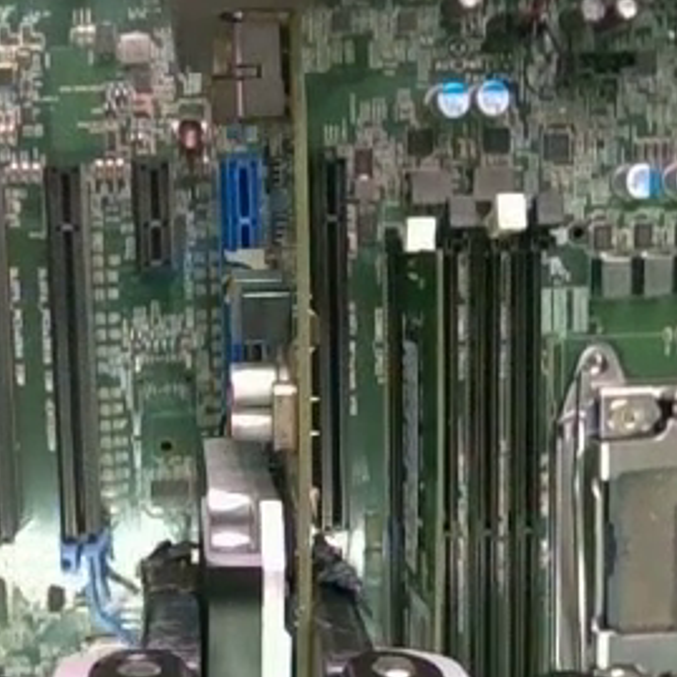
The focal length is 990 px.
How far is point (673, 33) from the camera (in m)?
0.238
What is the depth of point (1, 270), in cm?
23.7
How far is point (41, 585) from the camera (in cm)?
24.6
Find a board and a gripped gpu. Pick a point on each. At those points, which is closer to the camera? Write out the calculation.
Board: pixel (74, 124), depth ≈ 23.6 cm
Gripped gpu: pixel (247, 640), depth ≈ 13.0 cm
Compare the depths: 13.0 < 23.6
Closer: gripped gpu
